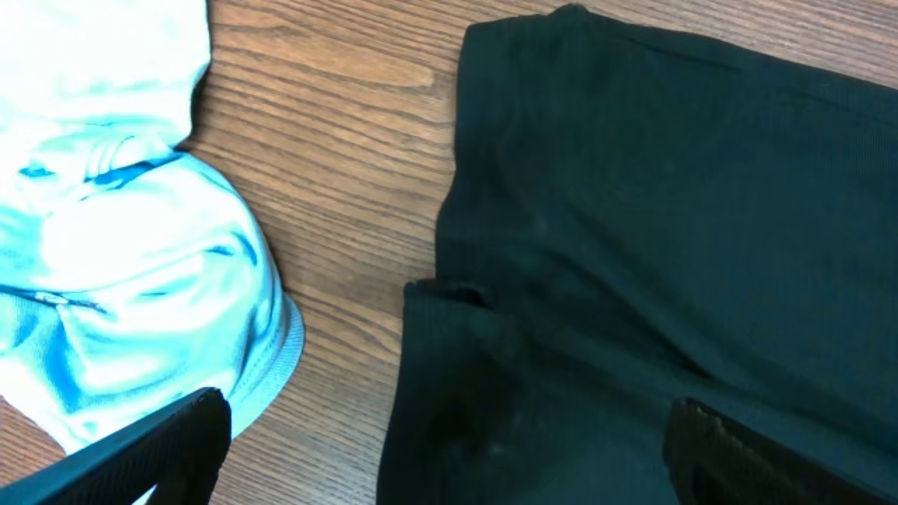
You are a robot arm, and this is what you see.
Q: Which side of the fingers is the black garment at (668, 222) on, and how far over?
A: Right 10.4 centimeters.
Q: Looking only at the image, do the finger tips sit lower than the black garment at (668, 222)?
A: Yes.
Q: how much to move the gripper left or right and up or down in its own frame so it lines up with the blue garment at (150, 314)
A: Left 14.2 centimeters; down 4.9 centimeters.
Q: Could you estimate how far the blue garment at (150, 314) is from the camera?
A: 21.5 centimeters.
